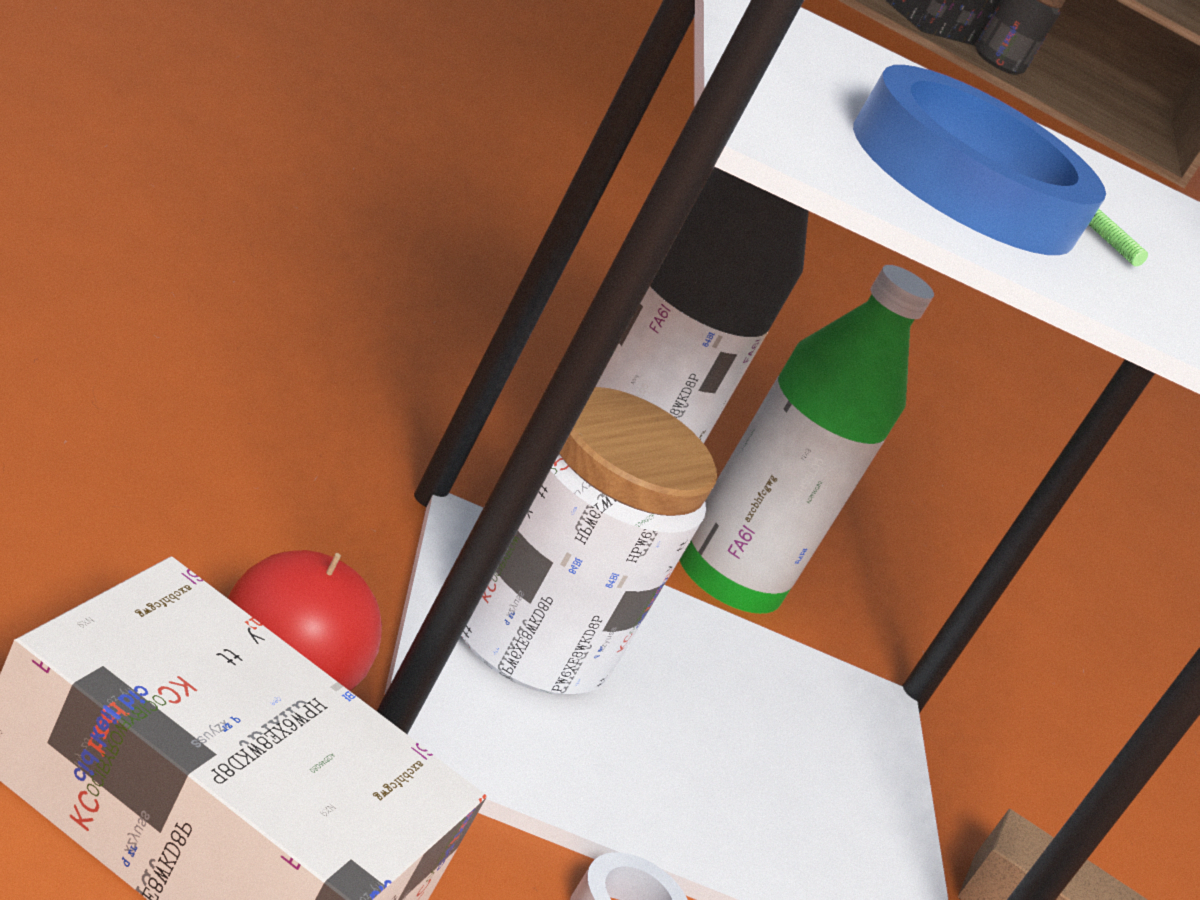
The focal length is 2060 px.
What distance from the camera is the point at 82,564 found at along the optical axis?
0.901 m

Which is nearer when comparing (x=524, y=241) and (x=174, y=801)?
(x=174, y=801)

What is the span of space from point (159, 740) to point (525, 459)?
172 mm

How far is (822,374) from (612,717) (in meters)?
0.218

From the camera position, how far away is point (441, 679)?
936 mm

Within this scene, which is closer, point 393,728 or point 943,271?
point 943,271

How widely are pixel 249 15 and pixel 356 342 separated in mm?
432

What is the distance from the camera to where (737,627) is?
3.578 ft

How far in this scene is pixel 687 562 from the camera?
1131mm

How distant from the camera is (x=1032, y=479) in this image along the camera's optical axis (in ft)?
4.773

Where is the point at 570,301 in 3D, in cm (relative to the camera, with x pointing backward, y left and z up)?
(-135.0, 1.9, 9.7)

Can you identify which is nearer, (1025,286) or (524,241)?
(1025,286)

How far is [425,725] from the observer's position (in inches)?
35.56

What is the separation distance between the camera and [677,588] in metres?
1.113

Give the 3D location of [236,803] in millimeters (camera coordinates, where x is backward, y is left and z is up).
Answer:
(-731, 129, -126)

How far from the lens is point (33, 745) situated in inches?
29.96

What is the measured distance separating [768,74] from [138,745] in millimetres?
359
